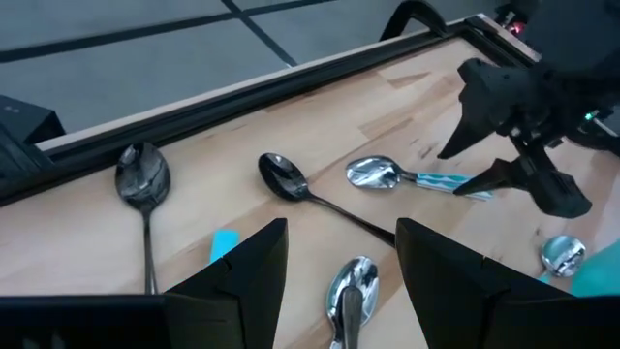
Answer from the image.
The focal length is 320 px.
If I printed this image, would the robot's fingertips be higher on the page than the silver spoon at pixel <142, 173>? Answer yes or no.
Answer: no
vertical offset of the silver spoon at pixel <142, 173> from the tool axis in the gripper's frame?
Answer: down by 2.2 cm
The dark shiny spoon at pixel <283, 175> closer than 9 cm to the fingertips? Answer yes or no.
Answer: no
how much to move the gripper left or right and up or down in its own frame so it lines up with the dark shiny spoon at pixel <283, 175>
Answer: left by 3.7 cm / down by 3.8 cm
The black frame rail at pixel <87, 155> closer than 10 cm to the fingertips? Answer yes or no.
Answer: no
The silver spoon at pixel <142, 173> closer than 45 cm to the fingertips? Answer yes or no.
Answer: yes
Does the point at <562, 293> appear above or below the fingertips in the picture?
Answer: below
